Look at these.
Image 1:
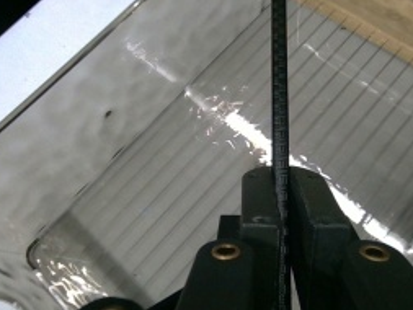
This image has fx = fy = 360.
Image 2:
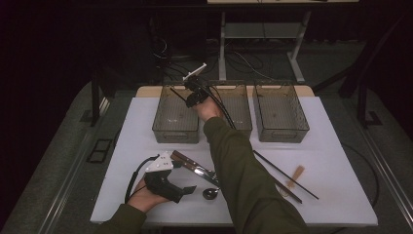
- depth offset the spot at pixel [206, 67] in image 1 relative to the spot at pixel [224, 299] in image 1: 17.8 centimeters
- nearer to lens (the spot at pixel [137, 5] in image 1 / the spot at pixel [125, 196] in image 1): The spot at pixel [137, 5] in image 1
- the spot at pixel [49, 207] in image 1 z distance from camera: 21.1 centimeters
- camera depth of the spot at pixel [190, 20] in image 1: 20.2 centimeters
